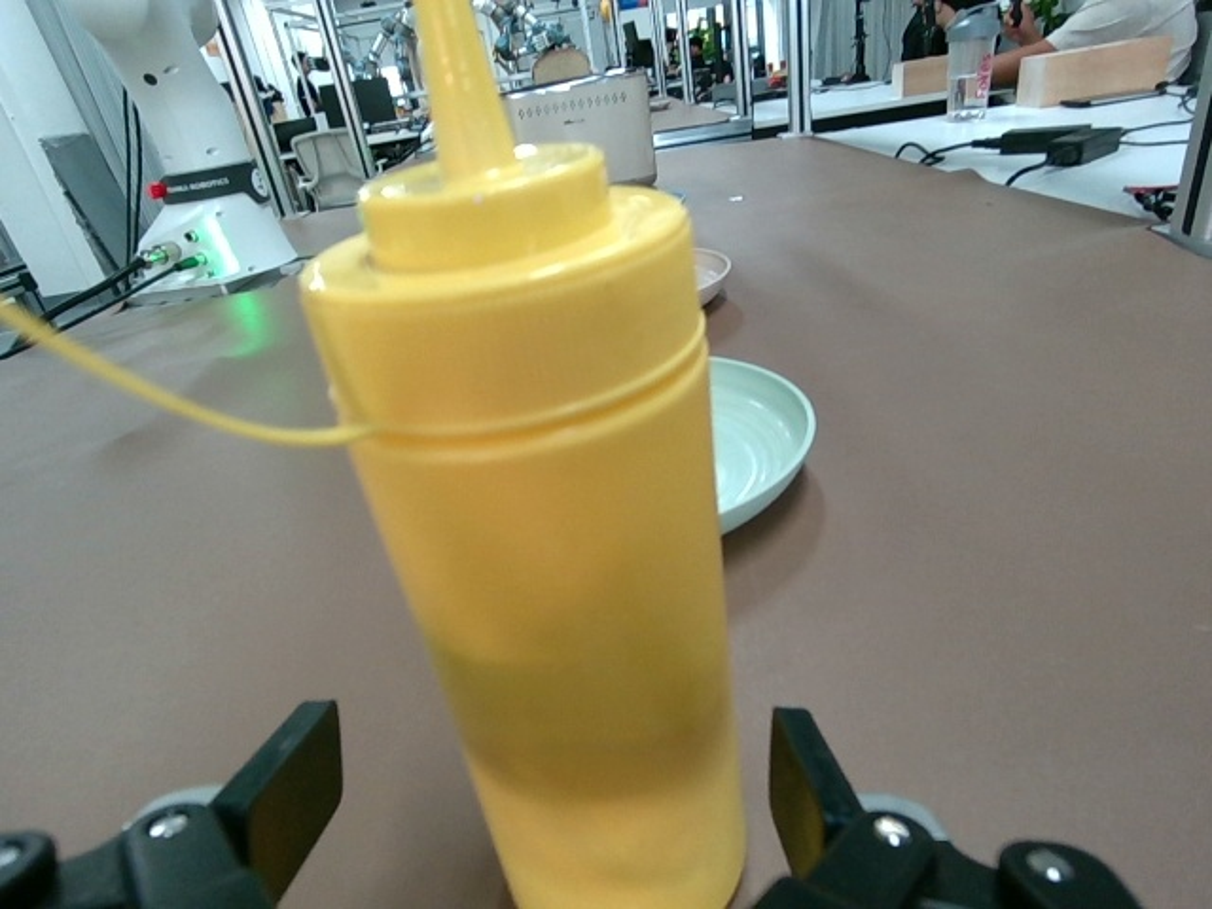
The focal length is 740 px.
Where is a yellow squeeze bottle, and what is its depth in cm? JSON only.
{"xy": [506, 322], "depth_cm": 8.5}
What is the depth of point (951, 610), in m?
0.26
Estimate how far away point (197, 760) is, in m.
0.25
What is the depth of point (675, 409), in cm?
9.9
